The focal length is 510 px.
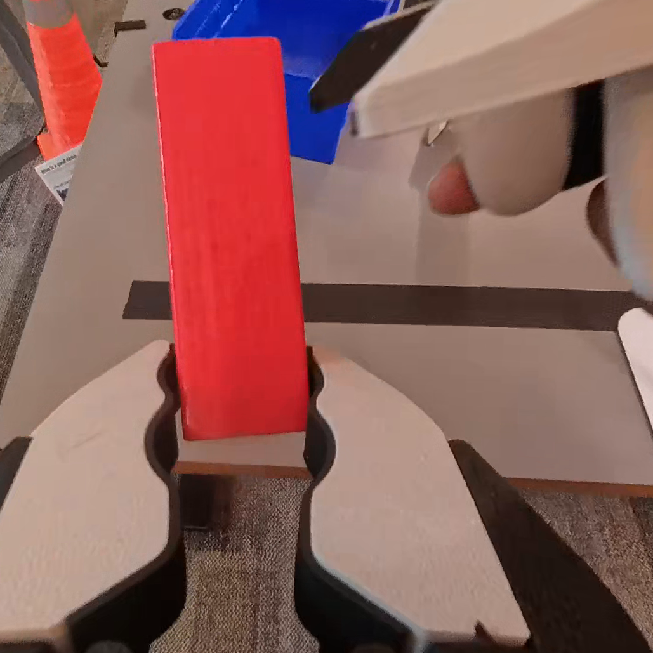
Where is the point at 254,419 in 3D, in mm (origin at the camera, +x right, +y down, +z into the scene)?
(-17, 22, 113)

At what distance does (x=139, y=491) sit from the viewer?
0.248 ft

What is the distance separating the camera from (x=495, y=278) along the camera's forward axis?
557mm

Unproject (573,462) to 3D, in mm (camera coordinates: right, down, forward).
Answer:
(195, 118, 449)

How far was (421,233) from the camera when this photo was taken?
0.583 meters

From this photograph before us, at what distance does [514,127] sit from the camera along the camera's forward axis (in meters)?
0.150

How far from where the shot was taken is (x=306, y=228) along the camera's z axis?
1.868 feet

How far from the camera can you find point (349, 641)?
0.223 ft

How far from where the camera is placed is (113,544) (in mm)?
66

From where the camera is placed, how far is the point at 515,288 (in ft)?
1.808

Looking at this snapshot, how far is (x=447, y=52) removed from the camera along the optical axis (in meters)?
0.070

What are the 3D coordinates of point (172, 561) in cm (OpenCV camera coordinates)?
(-2.2, 3.3, 6.6)
